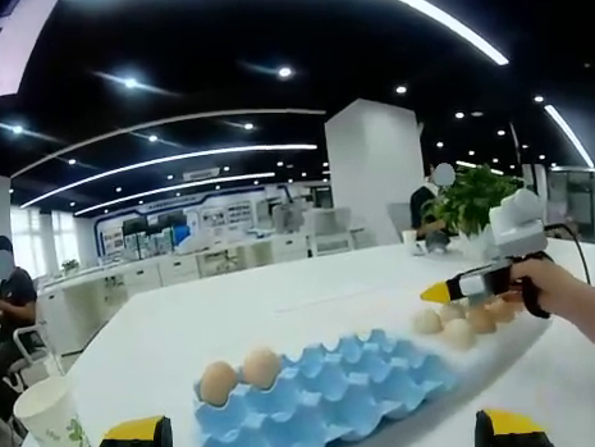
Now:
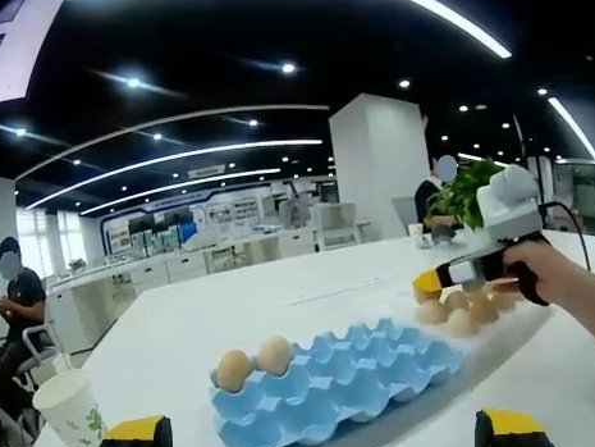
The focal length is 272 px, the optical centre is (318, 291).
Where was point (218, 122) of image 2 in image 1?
[213, 125]
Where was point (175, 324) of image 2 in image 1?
[163, 330]
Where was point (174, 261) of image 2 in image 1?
[167, 264]
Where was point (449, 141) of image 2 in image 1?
[445, 148]
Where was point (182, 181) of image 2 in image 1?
[176, 183]
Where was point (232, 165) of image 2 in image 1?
[226, 169]
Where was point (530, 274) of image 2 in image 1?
[534, 288]
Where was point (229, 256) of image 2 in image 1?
[222, 260]
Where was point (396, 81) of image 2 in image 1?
[392, 87]
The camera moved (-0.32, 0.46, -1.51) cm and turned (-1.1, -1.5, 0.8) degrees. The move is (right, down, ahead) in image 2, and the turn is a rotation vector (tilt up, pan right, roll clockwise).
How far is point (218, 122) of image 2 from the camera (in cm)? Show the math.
Match in image 1: (213, 125)
Lens distortion: too large to triangulate
Depth by eye ≈ 373.9 cm
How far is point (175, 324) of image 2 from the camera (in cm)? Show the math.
Match in image 1: (163, 330)
Lens distortion: too large to triangulate
Depth by eye ≈ 54.0 cm
